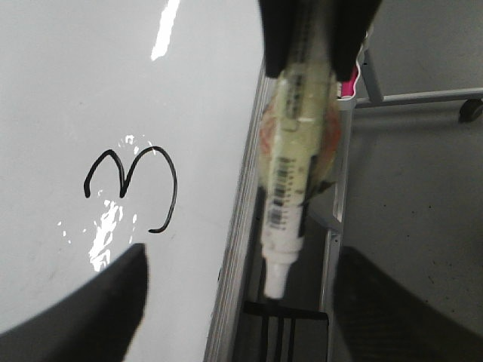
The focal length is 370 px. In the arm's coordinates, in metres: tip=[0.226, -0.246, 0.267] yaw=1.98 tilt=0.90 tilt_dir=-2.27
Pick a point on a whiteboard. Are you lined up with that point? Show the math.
Whiteboard: at (87, 90)
Going straight down, the gripper lands at: (261, 278)
Gap right in the picture ≈ -0.151 m
Gap up in the picture ≈ 0.142 m
Picture right, in the arm's axes = (cos(yaw), sin(yaw)) = (cos(1.98), sin(1.98)) = (-0.398, 0.917)
Picture up, in the arm's axes = (-sin(yaw), cos(yaw)) = (-0.917, -0.398)
Move = gap right × picture right + gap up × picture up = -0.151 × (-0.398, 0.917) + 0.142 × (-0.917, -0.398) = (-0.070, -0.195) m
New position = tip + move = (0.226, -0.246) + (-0.070, -0.195) = (0.156, -0.441) m
Distance to move = √((-0.070)² + (-0.195)²) = 0.207 m
Lined up (within 0.02 m)? 0.207 ≥ 0.02, so no
